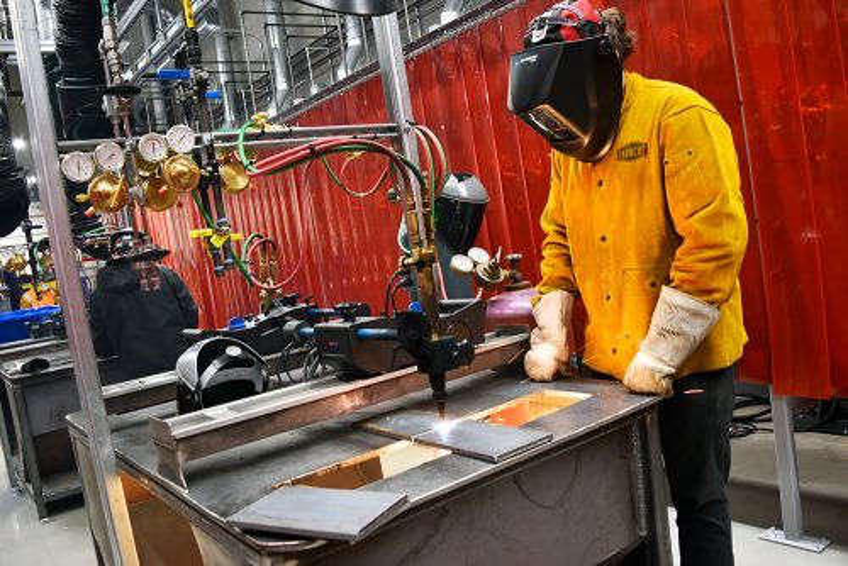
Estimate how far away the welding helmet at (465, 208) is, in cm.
264.5
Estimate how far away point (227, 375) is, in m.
1.648
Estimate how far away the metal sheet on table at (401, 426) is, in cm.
147.8
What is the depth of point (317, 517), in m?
1.001
